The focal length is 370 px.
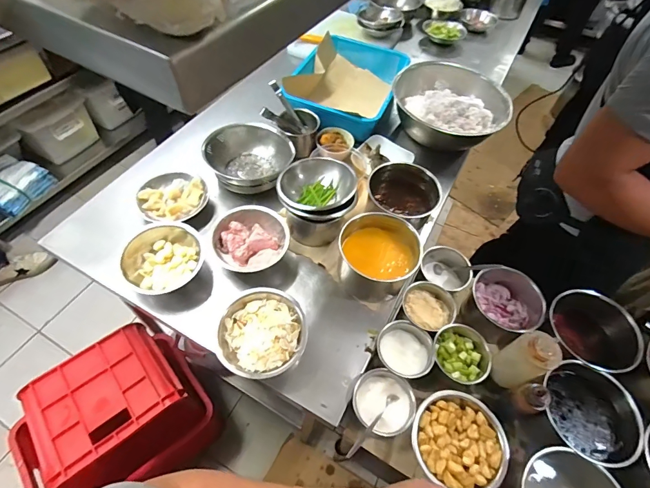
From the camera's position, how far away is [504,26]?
1.442 metres

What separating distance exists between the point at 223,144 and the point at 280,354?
0.556m

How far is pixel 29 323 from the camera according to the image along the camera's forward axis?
4.919 ft

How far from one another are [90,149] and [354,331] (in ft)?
5.832

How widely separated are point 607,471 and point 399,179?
655mm

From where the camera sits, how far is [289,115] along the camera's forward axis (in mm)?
977

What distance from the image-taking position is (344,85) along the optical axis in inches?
47.49

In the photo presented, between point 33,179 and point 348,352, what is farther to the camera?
point 33,179

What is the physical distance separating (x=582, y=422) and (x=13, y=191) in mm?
2074

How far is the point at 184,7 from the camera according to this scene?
0.195 metres

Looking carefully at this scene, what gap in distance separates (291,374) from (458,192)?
1.431 meters

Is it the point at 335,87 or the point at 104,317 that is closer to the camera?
the point at 335,87

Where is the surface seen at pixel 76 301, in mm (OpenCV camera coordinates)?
(-1033, 237, 1528)

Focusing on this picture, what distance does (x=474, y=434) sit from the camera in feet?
2.207

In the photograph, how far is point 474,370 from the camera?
2.441 ft

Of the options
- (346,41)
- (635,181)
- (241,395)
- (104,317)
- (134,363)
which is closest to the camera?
(635,181)

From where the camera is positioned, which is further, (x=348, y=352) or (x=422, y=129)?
(x=422, y=129)

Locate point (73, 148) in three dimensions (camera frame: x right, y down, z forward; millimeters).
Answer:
(-1208, -458, 1768)

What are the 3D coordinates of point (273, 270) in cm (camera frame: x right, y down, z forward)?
(-11.8, 6.1, 83.5)

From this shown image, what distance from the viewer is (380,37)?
4.391 ft

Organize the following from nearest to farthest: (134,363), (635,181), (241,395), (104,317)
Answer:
(635,181) → (134,363) → (241,395) → (104,317)

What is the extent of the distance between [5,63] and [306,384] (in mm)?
1587

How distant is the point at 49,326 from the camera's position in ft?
4.835
